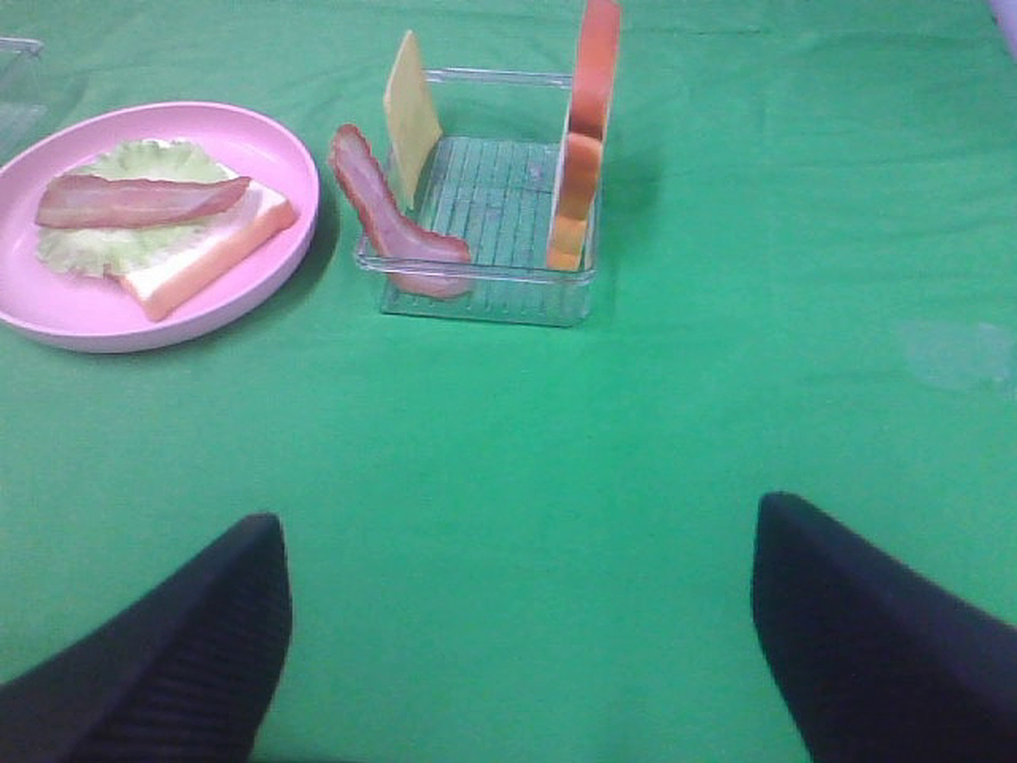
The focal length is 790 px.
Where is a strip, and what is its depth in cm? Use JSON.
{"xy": [75, 202], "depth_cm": 46.8}
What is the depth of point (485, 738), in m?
0.321
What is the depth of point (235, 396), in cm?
42.4
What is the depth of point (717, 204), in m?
0.519
